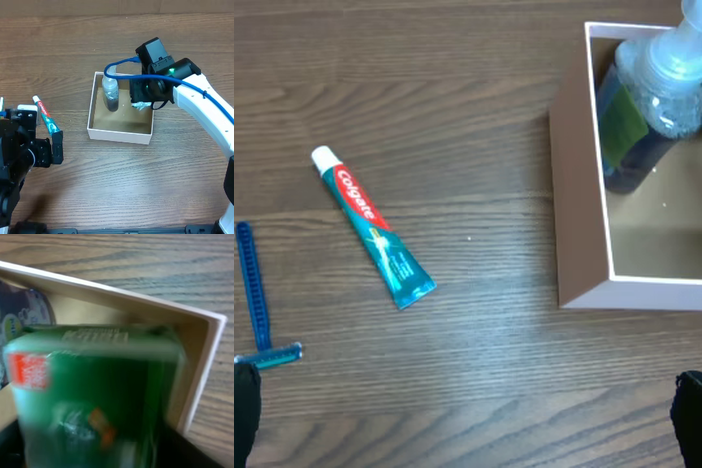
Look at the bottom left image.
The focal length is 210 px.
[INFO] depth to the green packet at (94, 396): 0.061 m
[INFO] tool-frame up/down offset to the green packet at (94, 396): up by 0.034 m
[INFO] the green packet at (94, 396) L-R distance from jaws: right by 0.003 m
